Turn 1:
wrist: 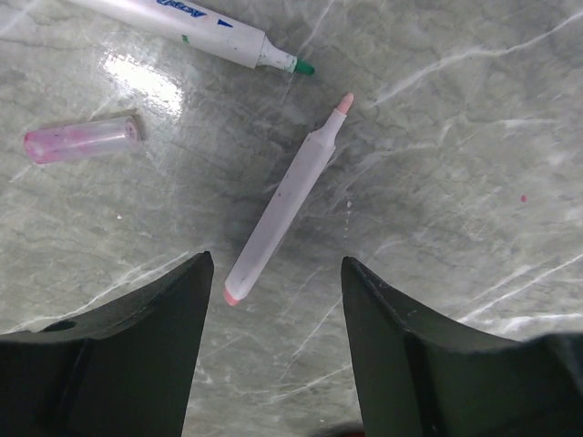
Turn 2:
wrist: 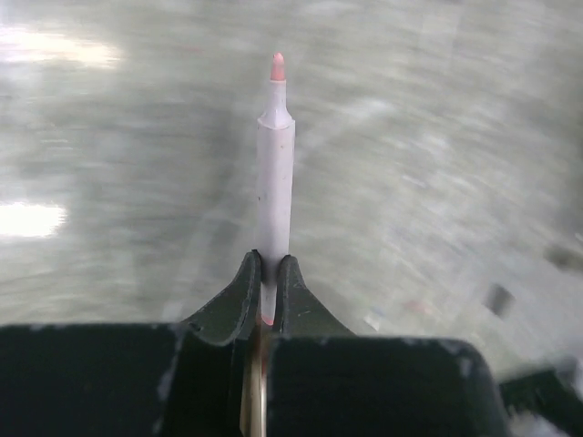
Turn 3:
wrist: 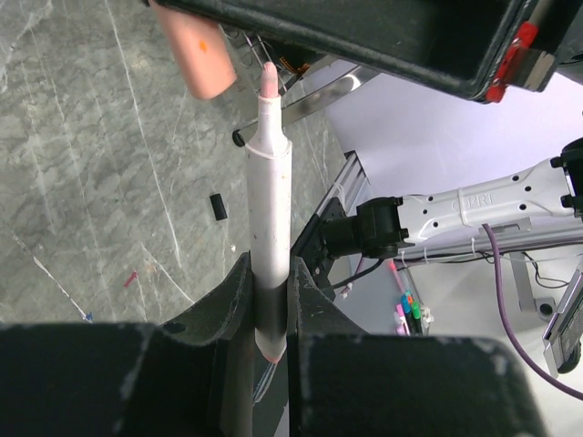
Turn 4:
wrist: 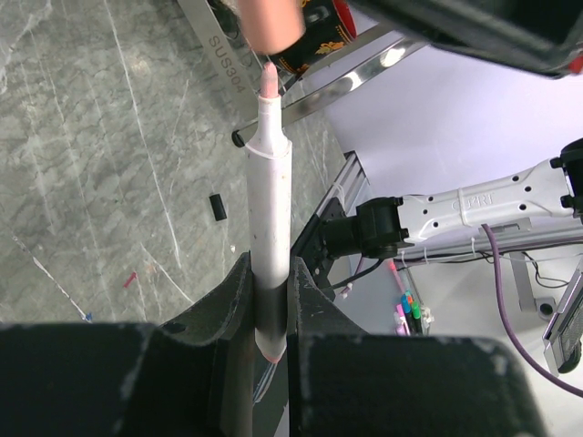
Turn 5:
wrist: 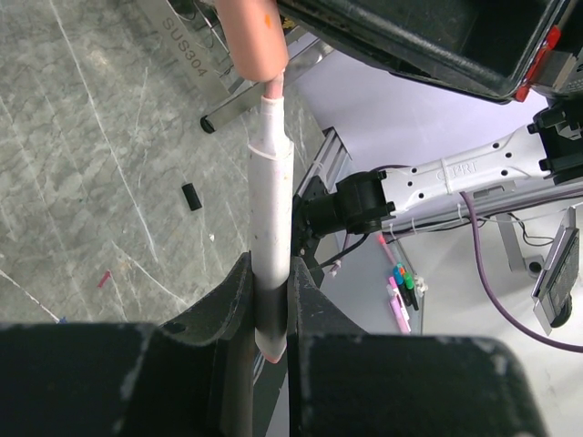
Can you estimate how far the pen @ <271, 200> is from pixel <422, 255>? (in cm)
102.4
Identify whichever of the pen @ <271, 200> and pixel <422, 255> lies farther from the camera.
pixel <422, 255>
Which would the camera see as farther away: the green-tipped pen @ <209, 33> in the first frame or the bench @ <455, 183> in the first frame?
bench
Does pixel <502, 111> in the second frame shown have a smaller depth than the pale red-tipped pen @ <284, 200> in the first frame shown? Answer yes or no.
No
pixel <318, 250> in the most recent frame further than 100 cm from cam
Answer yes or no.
No
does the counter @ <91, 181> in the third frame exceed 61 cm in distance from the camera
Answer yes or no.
No
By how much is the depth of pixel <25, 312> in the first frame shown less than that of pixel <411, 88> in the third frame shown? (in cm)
51.7
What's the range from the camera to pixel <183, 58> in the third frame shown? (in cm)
7.8
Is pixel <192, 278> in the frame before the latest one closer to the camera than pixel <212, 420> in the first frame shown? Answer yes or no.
No
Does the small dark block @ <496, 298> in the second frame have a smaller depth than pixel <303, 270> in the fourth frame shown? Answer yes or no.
No
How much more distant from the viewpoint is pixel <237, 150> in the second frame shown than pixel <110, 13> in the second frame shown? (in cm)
5.0
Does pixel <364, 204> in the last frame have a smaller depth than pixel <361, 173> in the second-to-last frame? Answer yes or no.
Yes
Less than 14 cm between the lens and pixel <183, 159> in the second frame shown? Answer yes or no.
No
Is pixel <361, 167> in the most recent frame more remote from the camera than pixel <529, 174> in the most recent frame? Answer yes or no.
Yes
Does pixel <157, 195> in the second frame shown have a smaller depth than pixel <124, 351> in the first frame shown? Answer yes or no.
No
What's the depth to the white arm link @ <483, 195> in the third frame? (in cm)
44.1
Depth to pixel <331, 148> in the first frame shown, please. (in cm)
14.9
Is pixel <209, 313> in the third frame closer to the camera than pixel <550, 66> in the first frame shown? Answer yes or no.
Yes
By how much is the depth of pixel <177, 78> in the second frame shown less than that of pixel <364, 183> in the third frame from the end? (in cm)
62.9
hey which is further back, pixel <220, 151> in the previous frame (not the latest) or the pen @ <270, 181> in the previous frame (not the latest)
pixel <220, 151> in the previous frame (not the latest)
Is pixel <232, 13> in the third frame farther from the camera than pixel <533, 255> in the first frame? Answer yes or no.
No
